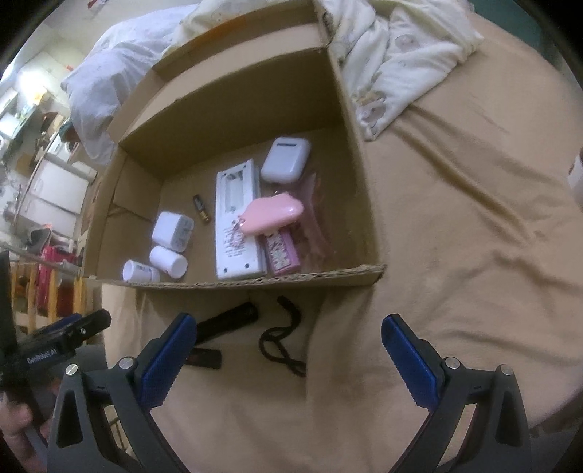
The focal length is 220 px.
what is distance of the pink case seen at 273,215 to the camera
[A] 0.099 m
[B] 0.332 m
[C] 0.181 m
[D] 0.608 m
C
Which sits in front relative to the camera, the black flashlight seen at 228,320 or the white charger seen at 173,227?
[A] the black flashlight
[B] the white charger
A
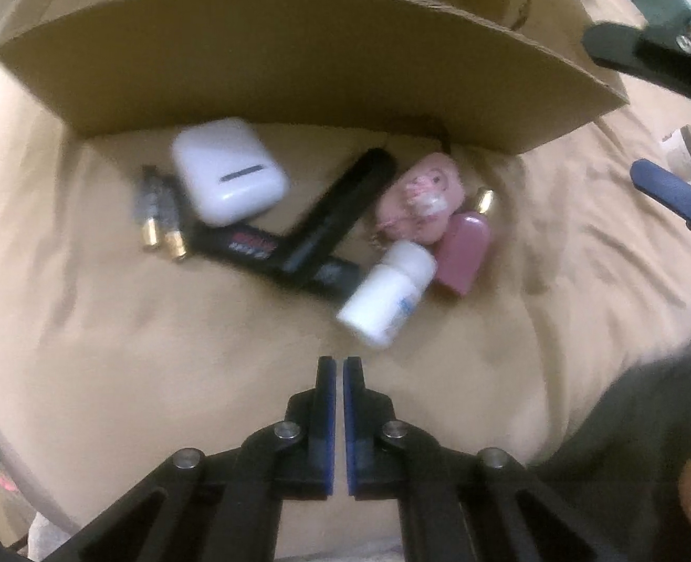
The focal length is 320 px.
what is distance of the pink bottle seen at 462,255 to the camera
[A] 0.036 m
[B] 0.074 m
[C] 0.152 m
[D] 0.018 m
C
Which sits in front relative to the camera, the tan blanket seen at 105,343 or the cardboard box seen at 289,64?
[A] the tan blanket
[B] the cardboard box
B
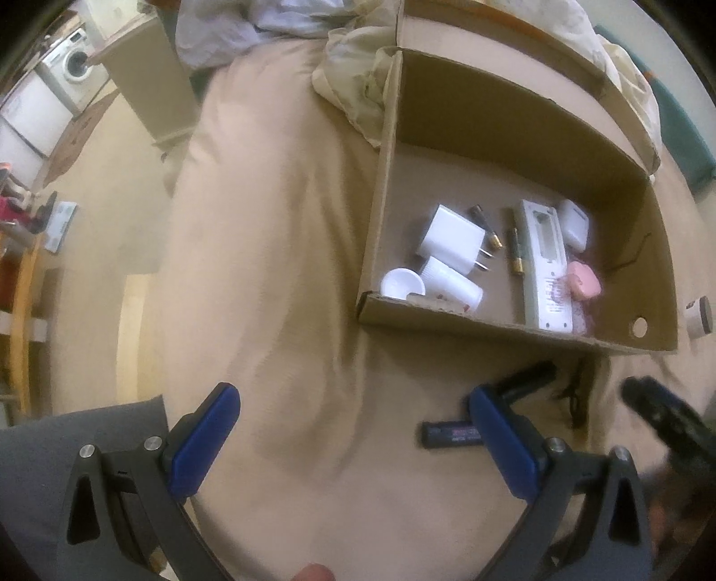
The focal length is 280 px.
what is distance of the cardboard box seen at 381,188 to the camera
[A] 0.109 m
[B] 0.206 m
A
Which sits in front relative to the camera, the white earbud case seen at 574,224 or the spot at pixel 430,508?
[A] the spot at pixel 430,508
[B] the white earbud case seen at 574,224
A
